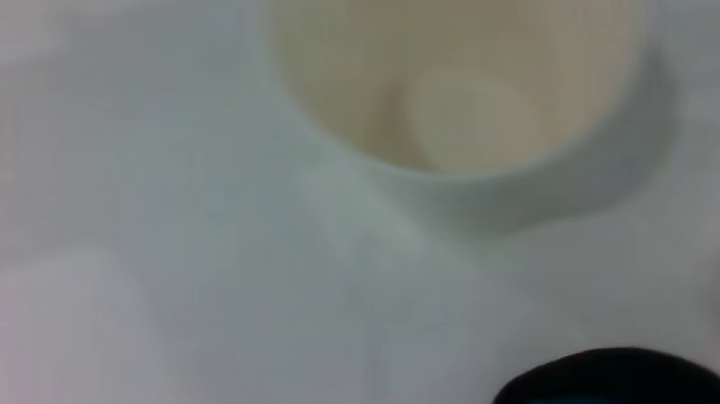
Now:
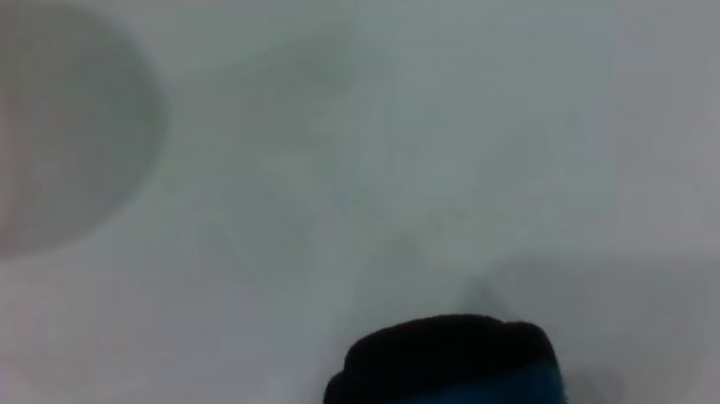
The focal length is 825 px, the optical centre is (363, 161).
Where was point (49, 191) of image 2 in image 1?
[562, 151]
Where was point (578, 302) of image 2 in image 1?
out of view
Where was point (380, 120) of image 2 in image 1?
out of view
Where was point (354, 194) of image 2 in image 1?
out of view
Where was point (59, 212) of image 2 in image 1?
[572, 170]
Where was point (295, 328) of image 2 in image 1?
out of view
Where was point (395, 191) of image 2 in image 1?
out of view
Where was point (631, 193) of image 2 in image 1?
out of view
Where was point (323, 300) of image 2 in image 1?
out of view
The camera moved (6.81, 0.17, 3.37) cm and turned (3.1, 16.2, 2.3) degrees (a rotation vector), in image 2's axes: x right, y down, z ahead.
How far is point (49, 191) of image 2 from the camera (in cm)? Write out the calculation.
In image 1: (562, 151)
Lens distortion: small
Corrected for the turn = (562, 151) rotated by (-3.1, -16.2, -2.3) degrees = (325, 192)
Shift in x = 325 − 49 = 276 px
Pixels from centre = 325 − 363 = -38 px
Depth = (focal length × move right − pixels from centre × move ahead) / shift = (825 × 6.81 − (-38) × 3.37) / 276 = (5618.25 − (-128.06)) / 276 = 5746.31 / 276 = 20.8 cm
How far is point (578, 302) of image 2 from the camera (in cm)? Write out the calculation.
In image 1: out of view, so can't triangulate
Depth by eye ≈ 21.8 cm
